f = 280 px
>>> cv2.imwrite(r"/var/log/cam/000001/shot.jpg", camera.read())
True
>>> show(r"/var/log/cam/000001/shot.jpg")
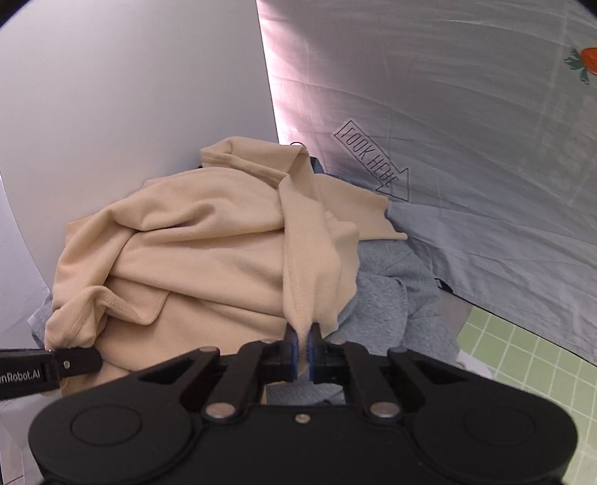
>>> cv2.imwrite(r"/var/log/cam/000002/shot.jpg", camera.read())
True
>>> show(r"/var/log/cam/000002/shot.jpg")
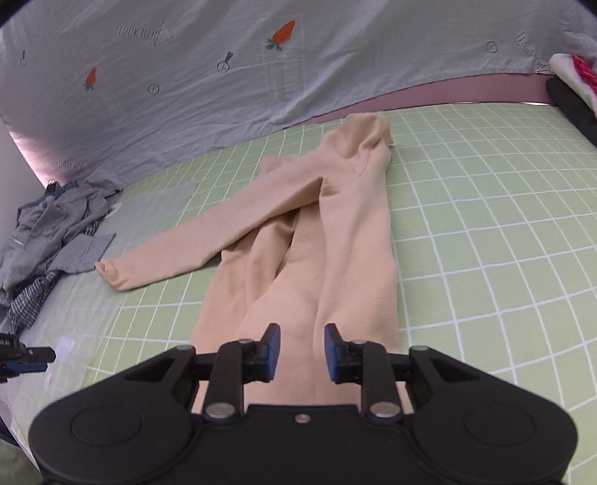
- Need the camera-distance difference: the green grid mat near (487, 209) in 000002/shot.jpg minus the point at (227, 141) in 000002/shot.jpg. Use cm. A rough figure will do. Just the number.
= -34
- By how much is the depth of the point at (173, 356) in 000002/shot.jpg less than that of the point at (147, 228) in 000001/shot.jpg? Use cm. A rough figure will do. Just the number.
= 11
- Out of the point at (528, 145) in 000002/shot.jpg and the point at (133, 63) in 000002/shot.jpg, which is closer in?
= point at (528, 145) in 000002/shot.jpg
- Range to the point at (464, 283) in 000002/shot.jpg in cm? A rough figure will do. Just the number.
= 20
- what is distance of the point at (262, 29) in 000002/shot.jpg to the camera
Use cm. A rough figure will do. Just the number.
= 41
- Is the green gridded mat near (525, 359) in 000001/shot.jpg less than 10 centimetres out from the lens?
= No.
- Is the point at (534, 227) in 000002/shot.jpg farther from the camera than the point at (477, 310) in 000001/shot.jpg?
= No.
